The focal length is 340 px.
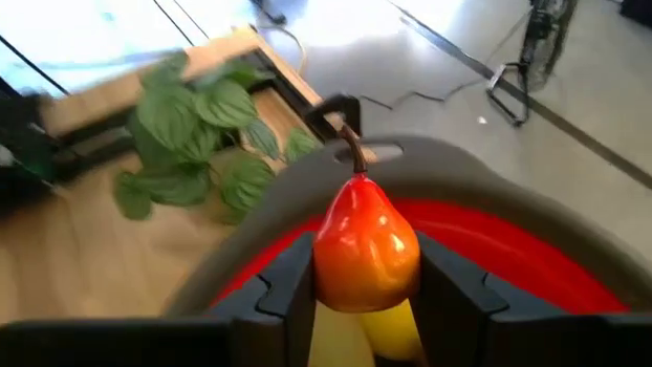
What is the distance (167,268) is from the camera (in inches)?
14.38

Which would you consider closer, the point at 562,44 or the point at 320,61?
the point at 562,44

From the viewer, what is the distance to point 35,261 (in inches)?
14.94

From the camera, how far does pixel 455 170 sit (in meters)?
0.150

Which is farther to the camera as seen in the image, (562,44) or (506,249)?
(562,44)

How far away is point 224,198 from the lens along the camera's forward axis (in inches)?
13.02

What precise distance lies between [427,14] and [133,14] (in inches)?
78.21

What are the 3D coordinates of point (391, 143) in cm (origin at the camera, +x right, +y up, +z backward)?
(3.2, 2.0, -16.4)

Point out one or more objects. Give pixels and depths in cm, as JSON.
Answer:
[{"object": "small red-and-orange pear", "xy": [367, 245], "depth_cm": 8.6}]

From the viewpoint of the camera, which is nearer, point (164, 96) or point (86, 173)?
point (164, 96)

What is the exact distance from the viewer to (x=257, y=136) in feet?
1.172

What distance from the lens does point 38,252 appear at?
38.6 centimetres

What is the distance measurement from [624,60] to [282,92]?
222.5cm

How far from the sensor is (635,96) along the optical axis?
1.658m

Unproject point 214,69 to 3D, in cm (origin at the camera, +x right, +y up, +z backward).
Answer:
(-10.8, 11.0, -33.0)

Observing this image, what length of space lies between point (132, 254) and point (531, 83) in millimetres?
1593

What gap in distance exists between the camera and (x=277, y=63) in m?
0.529

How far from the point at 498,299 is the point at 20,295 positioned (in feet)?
1.546
